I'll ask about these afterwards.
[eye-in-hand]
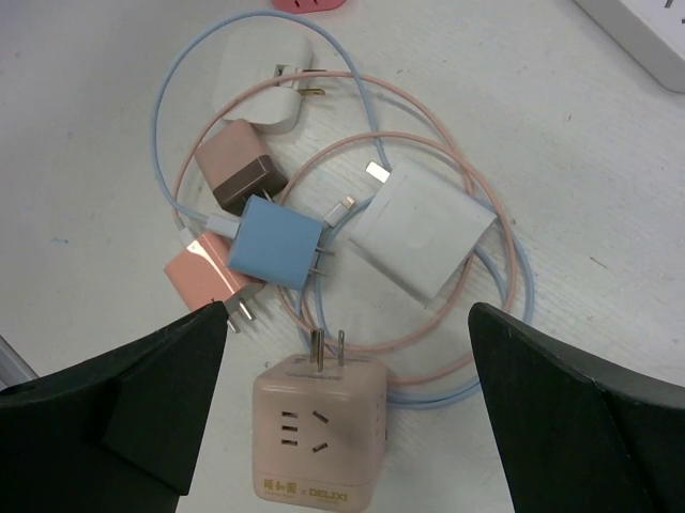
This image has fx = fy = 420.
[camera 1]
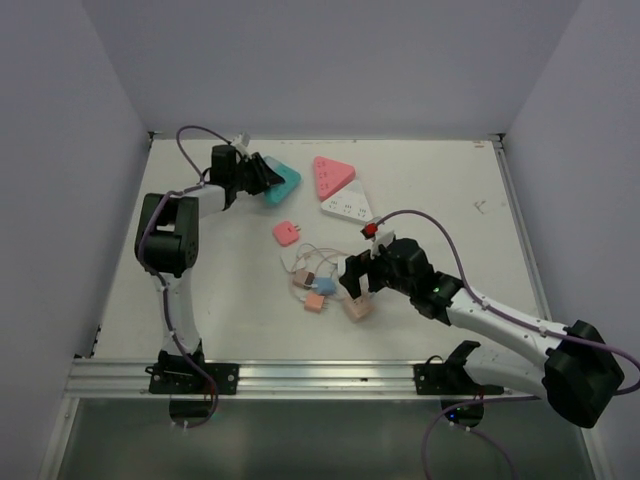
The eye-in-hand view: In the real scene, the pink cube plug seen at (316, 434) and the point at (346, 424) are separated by 0.014 m, point to point.
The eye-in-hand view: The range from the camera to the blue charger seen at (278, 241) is 0.224 m.
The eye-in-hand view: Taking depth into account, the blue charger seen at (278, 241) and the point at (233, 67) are 0.126 m apart.
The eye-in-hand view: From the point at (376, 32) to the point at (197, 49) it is 0.127 m.
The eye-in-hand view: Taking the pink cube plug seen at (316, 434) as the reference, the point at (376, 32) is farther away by 0.082 m.
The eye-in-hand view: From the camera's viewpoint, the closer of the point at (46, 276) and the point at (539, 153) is the point at (539, 153).
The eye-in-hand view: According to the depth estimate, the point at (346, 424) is 0.180 m from the camera.
